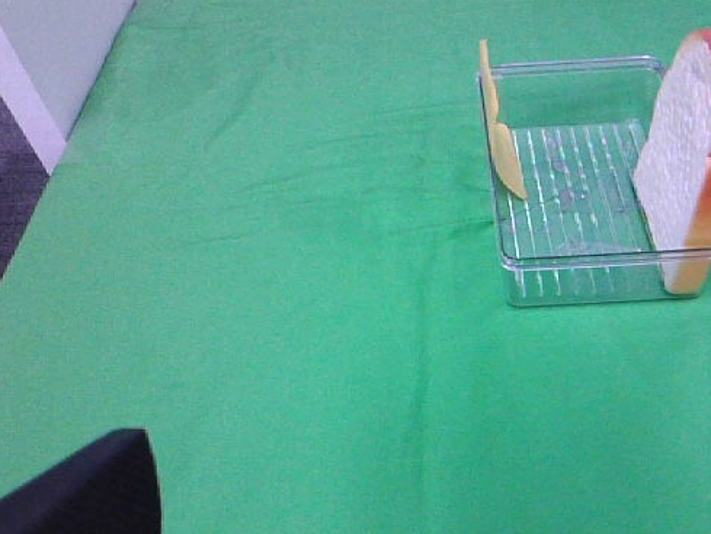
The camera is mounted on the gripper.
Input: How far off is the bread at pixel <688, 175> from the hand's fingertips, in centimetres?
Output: Close to 32.1 cm.
